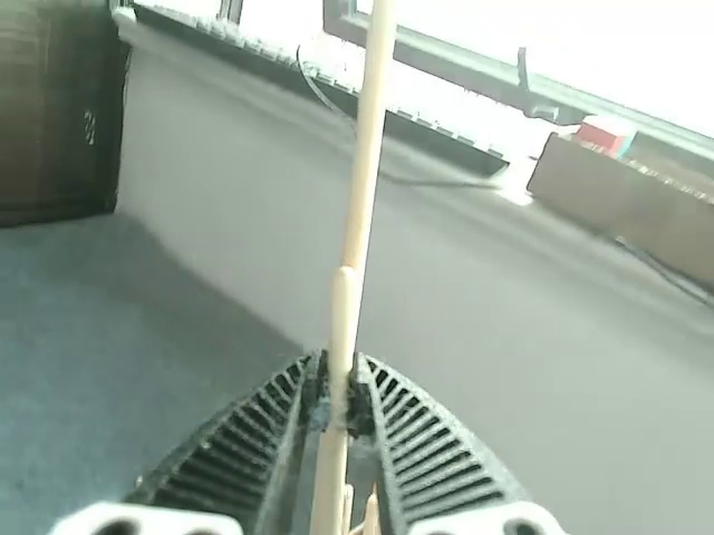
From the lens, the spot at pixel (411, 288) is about 0.506m away.
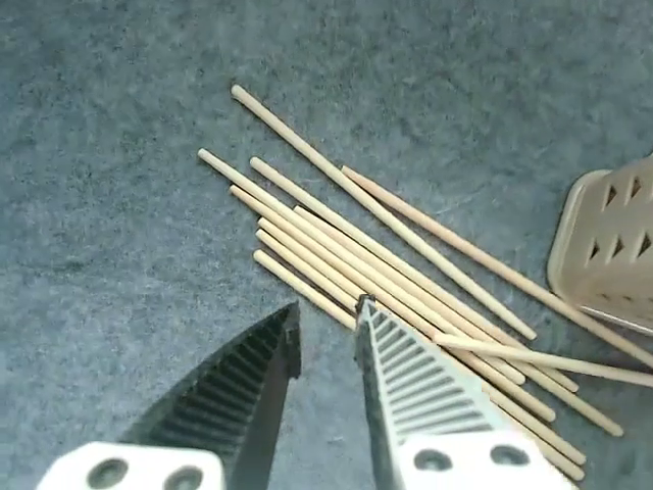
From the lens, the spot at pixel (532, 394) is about 0.227m away.
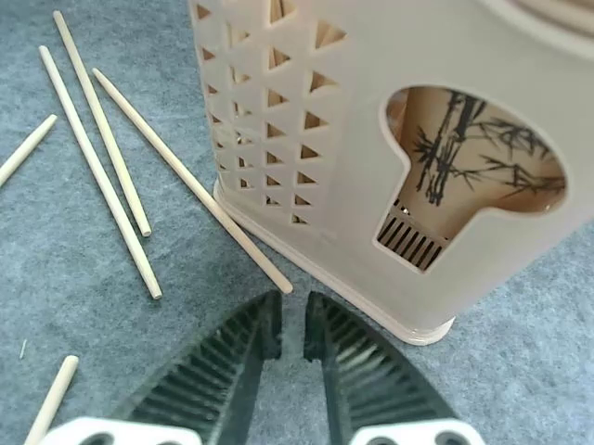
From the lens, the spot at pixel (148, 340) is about 0.186m away.
